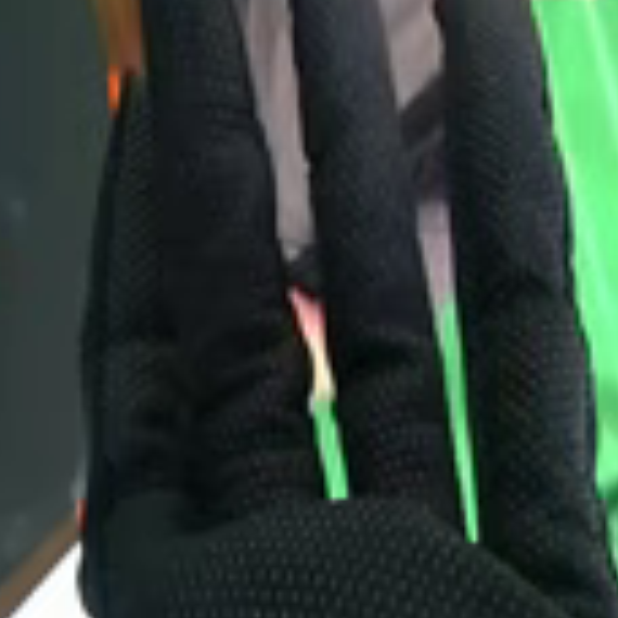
**Less than 0.2 m between the lens and the spot at pixel (x=8, y=544)?
1) Yes 2) No**
2

**Not the pixel distance, the real one: how far is the spot at pixel (x=89, y=159) from the spot at pixel (x=593, y=181)?
1) 1.304 m 2) 2.033 m 3) 0.837 m 4) 3.169 m**
1

**Which is further off, the spot at pixel (x=593, y=181) or the spot at pixel (x=89, y=159)?
1) the spot at pixel (x=89, y=159) 2) the spot at pixel (x=593, y=181)**
2

**what is distance between the spot at pixel (x=78, y=452) and the spot at pixel (x=593, y=273)
1) 5.936 m 2) 0.666 m 3) 2.863 m 4) 1.381 m**
4

**Give me the depth of the spot at pixel (x=78, y=452).
1) 0.085 m 2) 0.543 m 3) 0.157 m 4) 0.292 m**
4

**Looking at this photo, what's the depth of the spot at pixel (x=593, y=273)?
1) 1.425 m 2) 2.276 m**
1

